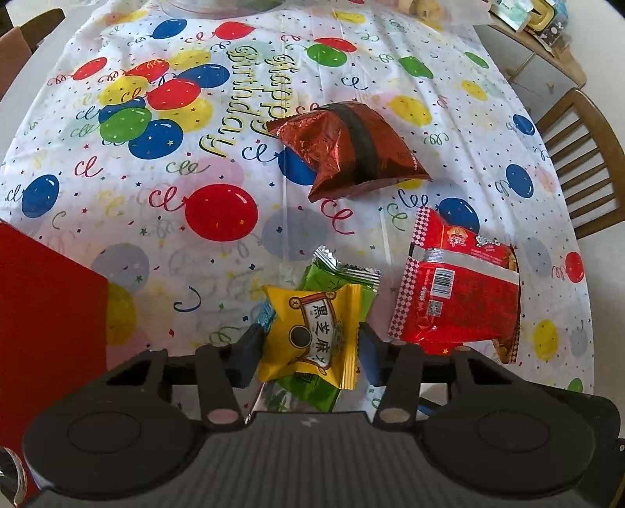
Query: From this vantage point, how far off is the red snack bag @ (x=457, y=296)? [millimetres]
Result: 178
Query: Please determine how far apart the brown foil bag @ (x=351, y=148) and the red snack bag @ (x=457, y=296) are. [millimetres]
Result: 118
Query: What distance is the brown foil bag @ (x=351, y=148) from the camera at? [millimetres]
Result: 167
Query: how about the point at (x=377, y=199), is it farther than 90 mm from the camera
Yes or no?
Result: yes
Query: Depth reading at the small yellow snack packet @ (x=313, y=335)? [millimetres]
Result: 140
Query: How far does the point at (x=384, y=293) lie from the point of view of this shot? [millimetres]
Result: 195
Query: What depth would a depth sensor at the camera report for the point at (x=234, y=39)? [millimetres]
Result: 245
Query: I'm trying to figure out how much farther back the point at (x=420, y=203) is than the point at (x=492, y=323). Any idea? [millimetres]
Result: 51
